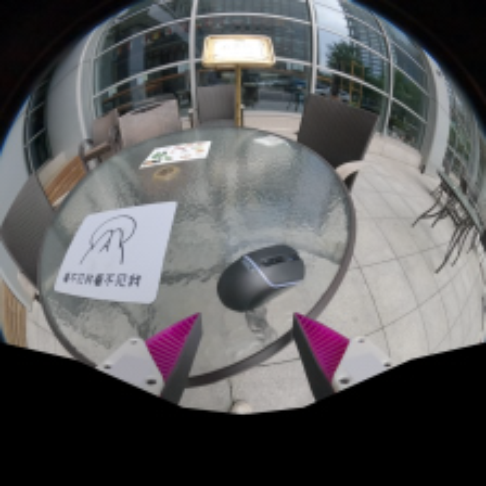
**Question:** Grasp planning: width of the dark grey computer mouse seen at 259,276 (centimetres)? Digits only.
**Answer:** 5.6

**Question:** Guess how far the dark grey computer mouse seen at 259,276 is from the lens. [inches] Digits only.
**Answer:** 8.3

